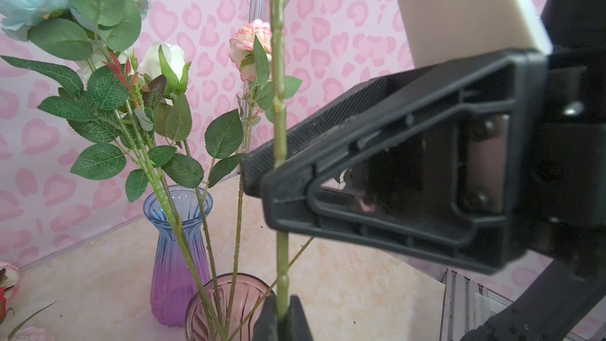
<question>Sweeping a ruler's edge bottom-to-top across the picture, which object does it meet first, the pink rose @ (258,28) or the blue-to-purple vase?</question>
<answer>The blue-to-purple vase.</answer>
<question>In a sideways sweep starting at the far left edge of the camera view, does the gripper line up with the blue-to-purple vase after or before its current spot?</question>
<answer>Before.</answer>
